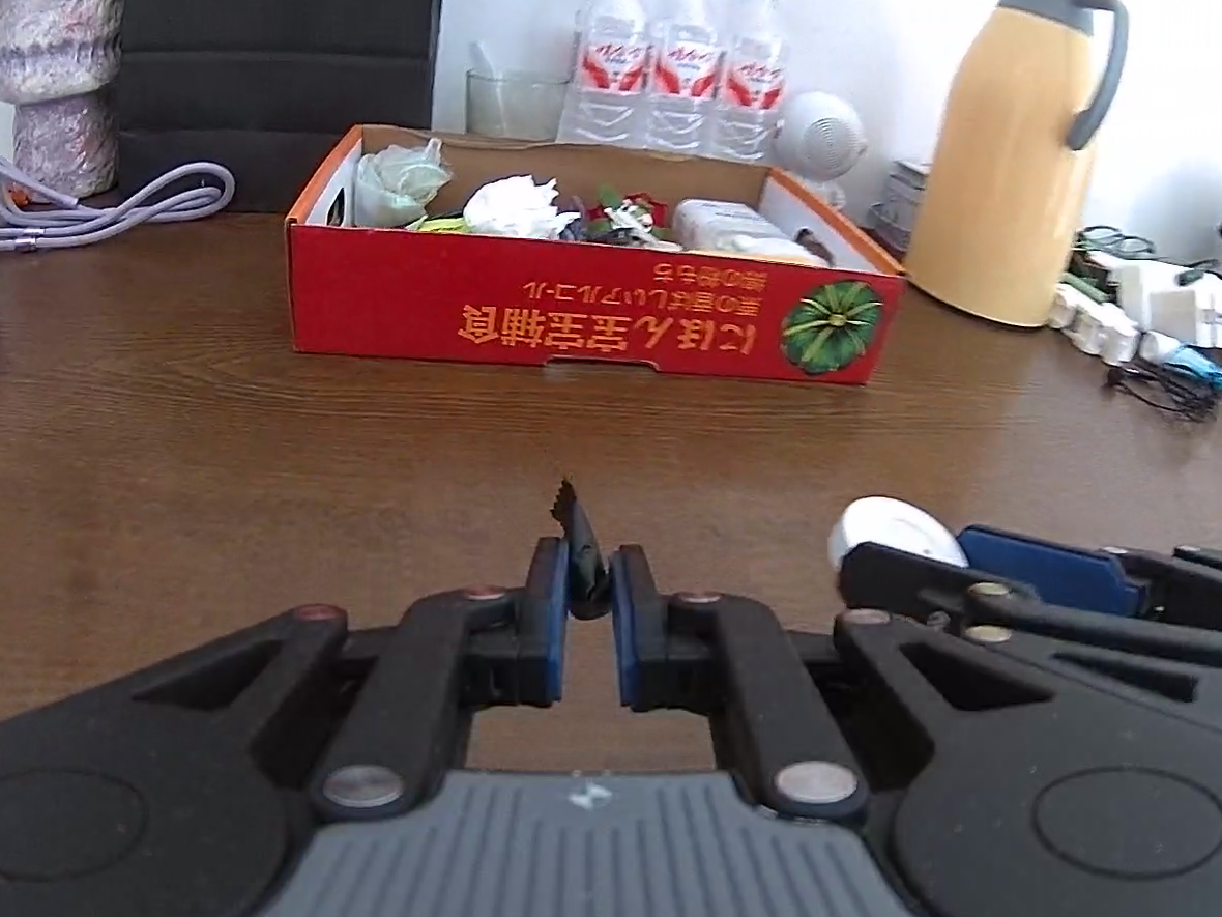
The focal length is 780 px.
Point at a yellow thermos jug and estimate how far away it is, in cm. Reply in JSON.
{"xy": [1016, 142], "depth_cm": 50.7}
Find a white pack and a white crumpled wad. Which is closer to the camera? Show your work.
White pack: pixel (726, 220), depth ≈ 52.3 cm
White crumpled wad: pixel (519, 204), depth ≈ 47.1 cm
Compare the depths: 47.1 < 52.3
Answer: white crumpled wad
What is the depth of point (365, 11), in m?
0.497
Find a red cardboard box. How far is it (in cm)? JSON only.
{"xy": [597, 323], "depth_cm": 38.6}
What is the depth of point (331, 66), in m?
0.514
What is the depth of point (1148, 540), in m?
0.325
